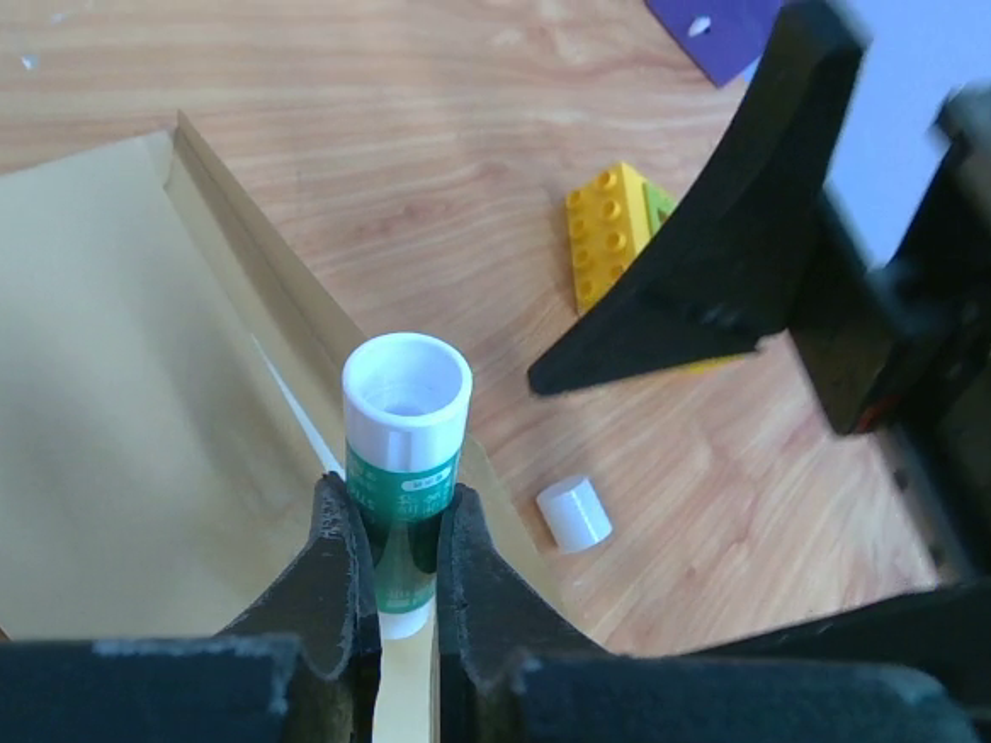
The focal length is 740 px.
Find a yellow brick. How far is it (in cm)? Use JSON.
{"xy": [607, 216], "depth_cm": 31.4}
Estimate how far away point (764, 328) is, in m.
0.216
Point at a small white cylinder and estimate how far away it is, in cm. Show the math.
Location: (407, 374)
Edges: (349, 486), (453, 486)
Apparent size = 453 - 349 = 104 px
True size ≈ 1.7 cm
Distance from the camera = focal length * true size / apparent size = 740 * 1.7 / 104 = 12.1 cm
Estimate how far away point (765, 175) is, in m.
0.166
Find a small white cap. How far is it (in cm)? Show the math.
Location: (571, 509)
Edges: (559, 483), (591, 547)
Apparent size = sqrt((591 - 559)^2 + (547 - 483)^2) = 72 px
True size ≈ 2.4 cm
Distance from the camera = focal length * true size / apparent size = 740 * 2.4 / 72 = 24.7 cm
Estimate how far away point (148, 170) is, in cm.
19.6
